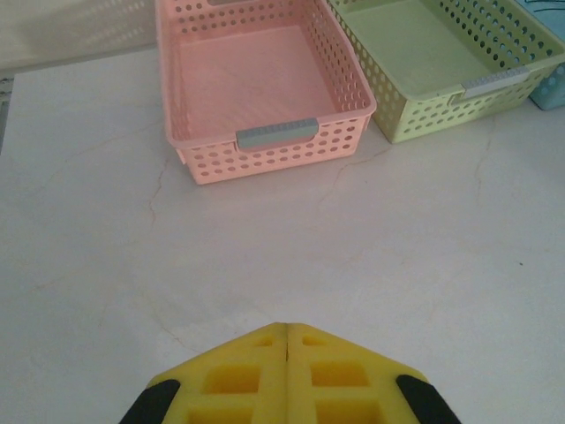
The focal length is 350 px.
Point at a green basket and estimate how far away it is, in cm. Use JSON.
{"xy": [446, 64], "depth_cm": 48.7}
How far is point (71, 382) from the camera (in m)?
0.302
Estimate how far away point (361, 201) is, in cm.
38.5
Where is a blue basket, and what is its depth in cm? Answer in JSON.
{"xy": [548, 96], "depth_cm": 42.7}
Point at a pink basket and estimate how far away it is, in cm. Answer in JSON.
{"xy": [267, 92], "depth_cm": 46.6}
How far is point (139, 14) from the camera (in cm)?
51.5
